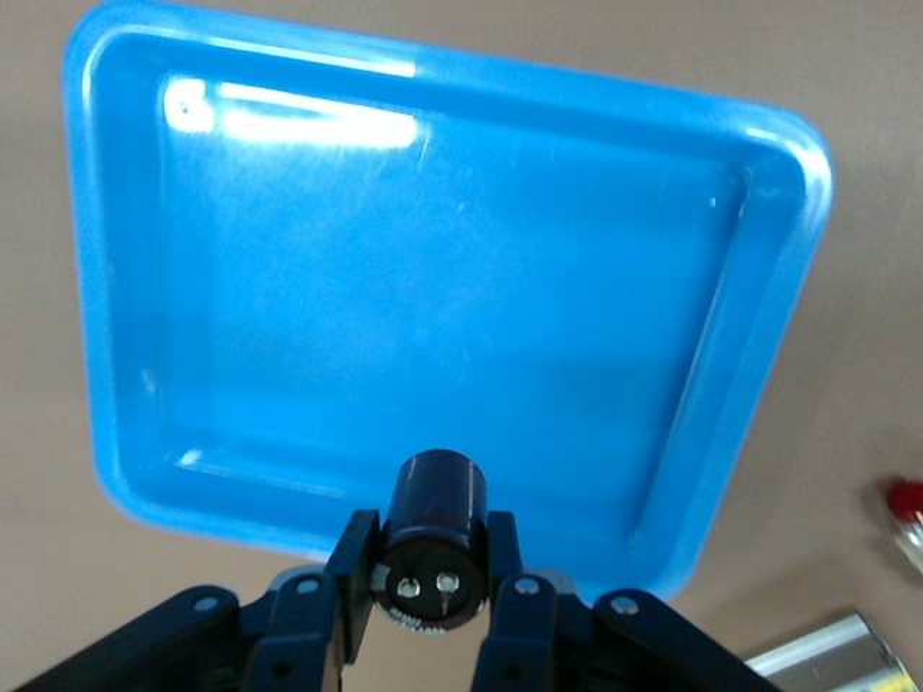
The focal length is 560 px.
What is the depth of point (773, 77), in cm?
24.9
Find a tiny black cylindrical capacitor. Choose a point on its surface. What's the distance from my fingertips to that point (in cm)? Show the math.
Where the fingertips would meet: at (431, 563), depth ≈ 16.4 cm
Tiny black cylindrical capacitor: at (430, 570), depth ≈ 13.5 cm
Ahead = object depth − fingertip depth = 13.5 − 16.4 = -2.9 cm
Right of the fingertips ≈ 0.2 cm
Down from the fingertips ≈ -0.9 cm
Distance = √(ahead² + right² + down²) = √((-2.9)² + 0.2² + (-0.9)²) = 3.0 cm
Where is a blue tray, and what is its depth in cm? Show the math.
Location: (364, 251)
Edges: (77, 253), (769, 366)
Size in pixels = √((769 − 77)² + (366 − 253)²) = 701 px
Actual size ≈ 33.4 cm
Distance from the camera = focal length × actual size / size in pixels = 560 × 33.4 / 701 = 26.7 cm
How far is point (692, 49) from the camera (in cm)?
24.7
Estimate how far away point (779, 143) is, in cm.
22.6
